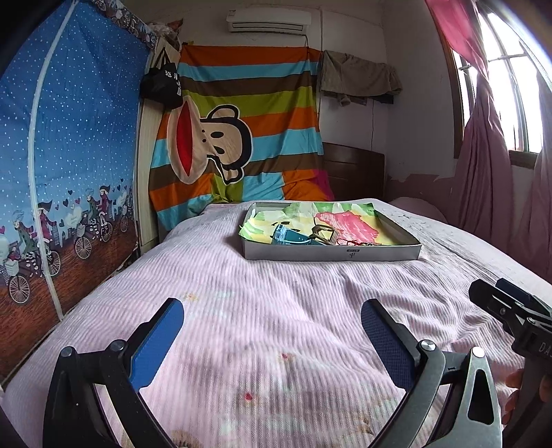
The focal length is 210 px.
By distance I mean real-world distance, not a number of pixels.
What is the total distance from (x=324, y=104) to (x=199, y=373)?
6.667ft

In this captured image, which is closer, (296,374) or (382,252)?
(296,374)

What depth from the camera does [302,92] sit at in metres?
1.467

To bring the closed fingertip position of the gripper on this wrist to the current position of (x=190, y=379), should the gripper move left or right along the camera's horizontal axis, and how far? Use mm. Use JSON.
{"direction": "left", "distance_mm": 59}

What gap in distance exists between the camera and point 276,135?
150.7 cm

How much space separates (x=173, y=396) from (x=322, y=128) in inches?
77.19

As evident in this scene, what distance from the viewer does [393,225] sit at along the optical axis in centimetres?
46.5

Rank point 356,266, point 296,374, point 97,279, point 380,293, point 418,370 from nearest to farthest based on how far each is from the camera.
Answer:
1. point 418,370
2. point 296,374
3. point 380,293
4. point 356,266
5. point 97,279

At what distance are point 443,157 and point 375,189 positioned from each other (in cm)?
79.8

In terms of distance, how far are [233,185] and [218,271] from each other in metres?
1.226

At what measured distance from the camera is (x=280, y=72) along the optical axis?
1.423 metres

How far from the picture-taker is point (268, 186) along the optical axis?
4.584ft

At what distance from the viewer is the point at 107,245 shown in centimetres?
78.7

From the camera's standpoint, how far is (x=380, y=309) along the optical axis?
0.094 metres

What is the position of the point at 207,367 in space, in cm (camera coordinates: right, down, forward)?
(-4.9, 9.6, 13.4)

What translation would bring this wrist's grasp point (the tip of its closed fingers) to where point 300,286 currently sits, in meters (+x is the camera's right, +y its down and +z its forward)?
(0.037, 0.028, 0.151)

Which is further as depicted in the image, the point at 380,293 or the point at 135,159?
the point at 135,159

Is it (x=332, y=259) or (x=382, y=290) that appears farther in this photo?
(x=332, y=259)

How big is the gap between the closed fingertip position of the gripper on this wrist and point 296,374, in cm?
7.6

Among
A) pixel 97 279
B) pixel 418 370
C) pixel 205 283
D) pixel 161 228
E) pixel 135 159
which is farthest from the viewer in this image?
pixel 161 228

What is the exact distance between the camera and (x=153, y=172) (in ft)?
4.080

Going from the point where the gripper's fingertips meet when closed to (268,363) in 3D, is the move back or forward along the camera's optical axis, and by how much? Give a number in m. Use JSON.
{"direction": "forward", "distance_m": 0.024}

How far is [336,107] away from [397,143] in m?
0.639

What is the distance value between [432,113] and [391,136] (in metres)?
0.602

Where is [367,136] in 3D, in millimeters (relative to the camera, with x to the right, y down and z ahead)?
(872, -957, 1646)

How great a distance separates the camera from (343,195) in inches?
68.91

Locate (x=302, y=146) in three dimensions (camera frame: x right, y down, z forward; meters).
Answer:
(0.232, -0.725, 1.523)
